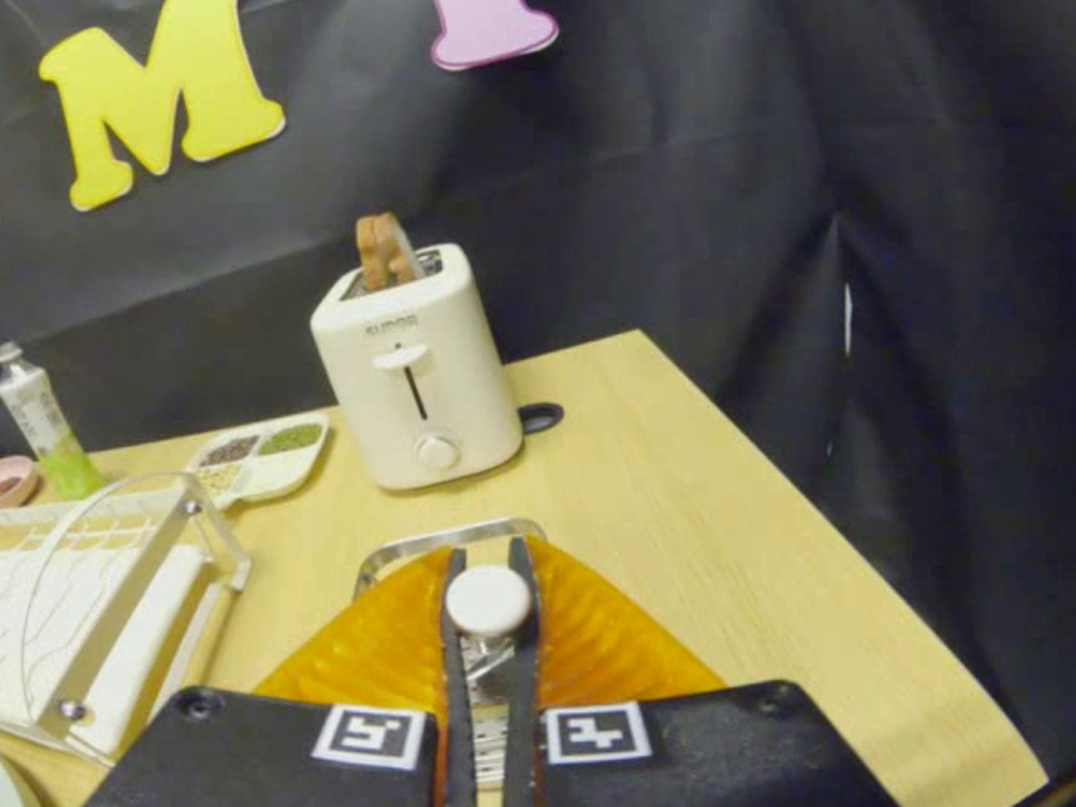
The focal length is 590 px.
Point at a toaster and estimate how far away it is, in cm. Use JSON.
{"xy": [408, 351], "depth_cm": 39.1}
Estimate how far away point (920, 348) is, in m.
0.59
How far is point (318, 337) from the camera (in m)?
0.40
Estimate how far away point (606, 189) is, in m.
0.71
